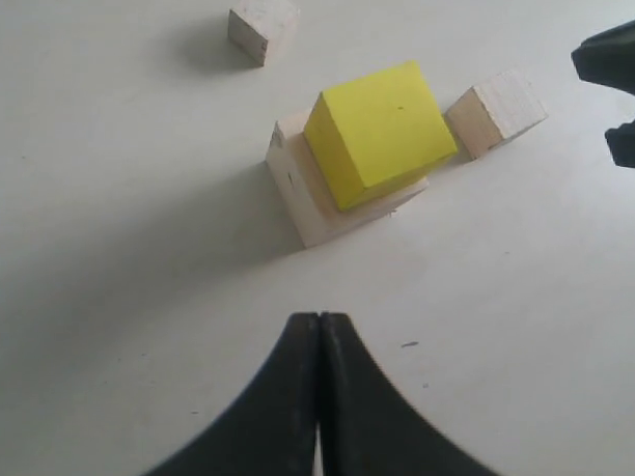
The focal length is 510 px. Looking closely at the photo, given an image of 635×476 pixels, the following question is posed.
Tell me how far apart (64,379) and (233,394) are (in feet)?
0.37

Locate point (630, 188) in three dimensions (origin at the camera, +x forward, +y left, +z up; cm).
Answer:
(46.5, -28.3, 4.5)

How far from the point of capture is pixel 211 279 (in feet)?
1.24

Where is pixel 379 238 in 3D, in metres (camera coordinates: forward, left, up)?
(0.411, -0.050, 0.000)

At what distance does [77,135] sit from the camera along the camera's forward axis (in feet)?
1.25

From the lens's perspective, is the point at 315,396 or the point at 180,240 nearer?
the point at 315,396

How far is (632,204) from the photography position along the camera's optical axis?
461 millimetres

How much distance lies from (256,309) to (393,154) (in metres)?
0.17

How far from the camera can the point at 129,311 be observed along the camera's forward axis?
1.195 feet

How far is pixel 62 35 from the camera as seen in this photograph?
1.296 ft

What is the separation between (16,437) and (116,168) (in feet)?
0.62

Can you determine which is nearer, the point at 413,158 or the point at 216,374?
the point at 413,158

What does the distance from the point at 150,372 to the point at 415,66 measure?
0.27 metres

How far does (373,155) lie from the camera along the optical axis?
27.2cm

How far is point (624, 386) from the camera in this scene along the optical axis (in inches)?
16.79

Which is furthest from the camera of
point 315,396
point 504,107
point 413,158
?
point 504,107

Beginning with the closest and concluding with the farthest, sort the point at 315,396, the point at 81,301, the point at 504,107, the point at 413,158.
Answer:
the point at 315,396 < the point at 413,158 < the point at 81,301 < the point at 504,107

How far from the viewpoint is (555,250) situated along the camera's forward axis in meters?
0.44

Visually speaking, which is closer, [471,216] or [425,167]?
[425,167]

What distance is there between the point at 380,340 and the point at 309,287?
0.221 feet

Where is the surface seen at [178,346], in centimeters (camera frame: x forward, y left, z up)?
(36.6, 9.8, -7.7)

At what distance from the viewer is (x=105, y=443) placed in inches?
13.64

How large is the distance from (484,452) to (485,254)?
151 mm
